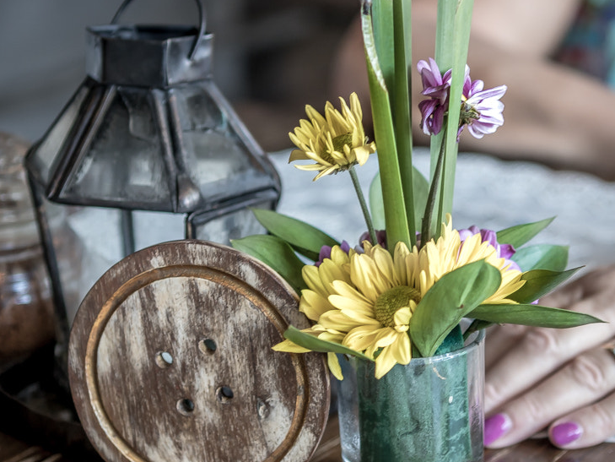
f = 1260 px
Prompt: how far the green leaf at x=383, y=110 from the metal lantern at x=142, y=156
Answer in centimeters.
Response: 13.2 centimeters

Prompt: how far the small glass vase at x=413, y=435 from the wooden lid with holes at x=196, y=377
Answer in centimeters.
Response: 9.8 centimeters

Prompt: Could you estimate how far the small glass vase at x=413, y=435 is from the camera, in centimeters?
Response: 51.2 centimeters

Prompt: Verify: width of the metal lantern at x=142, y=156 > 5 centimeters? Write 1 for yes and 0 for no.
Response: 1

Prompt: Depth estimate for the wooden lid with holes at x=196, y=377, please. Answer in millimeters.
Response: 537 millimeters

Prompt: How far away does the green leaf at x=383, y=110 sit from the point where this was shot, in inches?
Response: 19.0 inches

